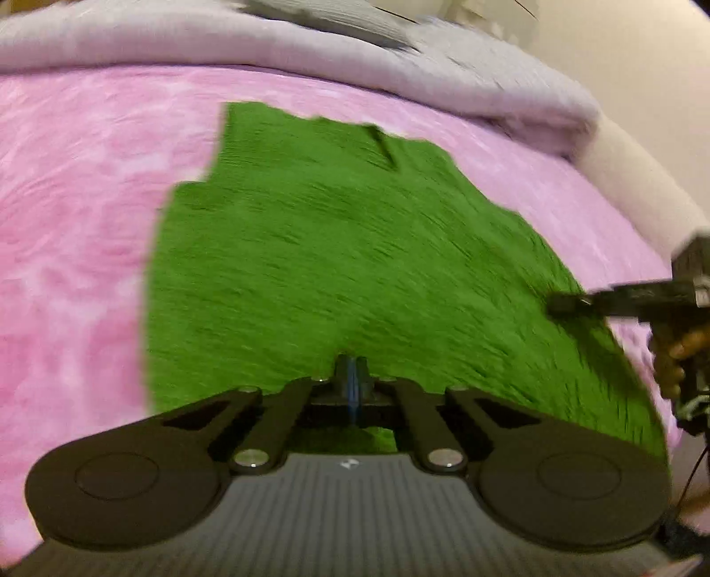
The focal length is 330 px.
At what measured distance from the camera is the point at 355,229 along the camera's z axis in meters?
0.24

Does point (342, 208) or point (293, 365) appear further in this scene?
point (342, 208)

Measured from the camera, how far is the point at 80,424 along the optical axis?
0.10 meters

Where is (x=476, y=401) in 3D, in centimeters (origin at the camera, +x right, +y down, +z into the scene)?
(3.6, 3.0, 8.7)

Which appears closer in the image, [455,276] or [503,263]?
[455,276]

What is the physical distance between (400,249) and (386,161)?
0.16 meters

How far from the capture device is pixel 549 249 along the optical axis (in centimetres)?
36.0

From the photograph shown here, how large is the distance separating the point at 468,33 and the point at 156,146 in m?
1.17

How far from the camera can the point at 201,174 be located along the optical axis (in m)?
0.26

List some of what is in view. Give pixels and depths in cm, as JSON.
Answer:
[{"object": "rolled grey duvet", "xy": [311, 53], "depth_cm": 50.2}, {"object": "green knitted garment", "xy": [355, 248], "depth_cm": 22.9}]

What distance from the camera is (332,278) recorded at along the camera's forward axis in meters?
0.20

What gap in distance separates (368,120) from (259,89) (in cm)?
17.6

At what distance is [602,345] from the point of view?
257 mm

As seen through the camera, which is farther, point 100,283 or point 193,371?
point 100,283

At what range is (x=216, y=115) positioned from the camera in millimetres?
339

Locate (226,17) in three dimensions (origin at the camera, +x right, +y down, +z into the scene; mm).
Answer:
(-213, -486, 412)

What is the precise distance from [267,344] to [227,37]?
56.3 cm

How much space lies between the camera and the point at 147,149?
259mm
